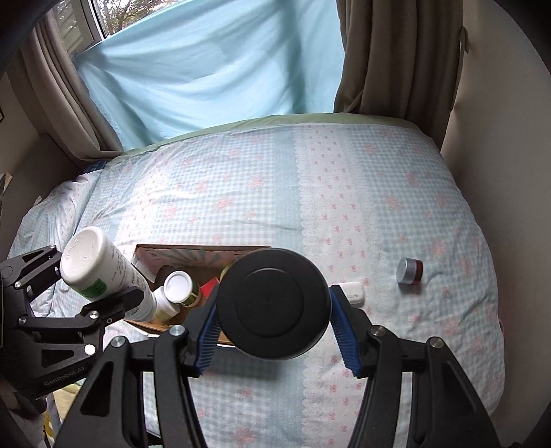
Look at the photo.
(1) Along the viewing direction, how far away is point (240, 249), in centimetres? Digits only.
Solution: 37.2
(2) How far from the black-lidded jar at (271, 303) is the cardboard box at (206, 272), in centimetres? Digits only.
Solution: 40.3
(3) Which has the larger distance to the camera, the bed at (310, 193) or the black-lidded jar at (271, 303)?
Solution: bed
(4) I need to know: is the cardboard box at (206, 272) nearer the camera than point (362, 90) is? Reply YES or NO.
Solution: YES.
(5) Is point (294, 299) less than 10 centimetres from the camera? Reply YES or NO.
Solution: YES.
